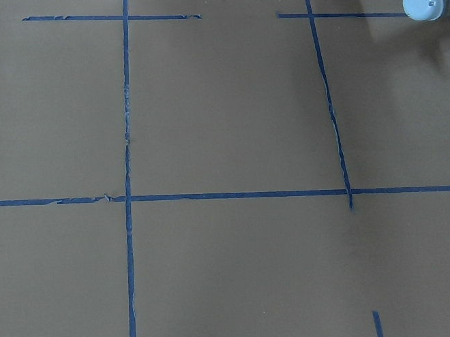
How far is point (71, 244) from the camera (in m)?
0.802
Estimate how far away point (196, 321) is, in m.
0.755
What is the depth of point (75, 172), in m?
0.852
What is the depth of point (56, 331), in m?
0.743
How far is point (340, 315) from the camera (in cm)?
76.5
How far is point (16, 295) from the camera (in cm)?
75.8
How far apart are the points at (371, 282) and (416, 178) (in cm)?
22.7
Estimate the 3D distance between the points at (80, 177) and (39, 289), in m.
0.200
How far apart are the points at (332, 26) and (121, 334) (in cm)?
75.0
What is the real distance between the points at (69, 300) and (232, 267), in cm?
27.2
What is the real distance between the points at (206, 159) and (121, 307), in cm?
29.8
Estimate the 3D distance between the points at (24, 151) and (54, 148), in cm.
5.2
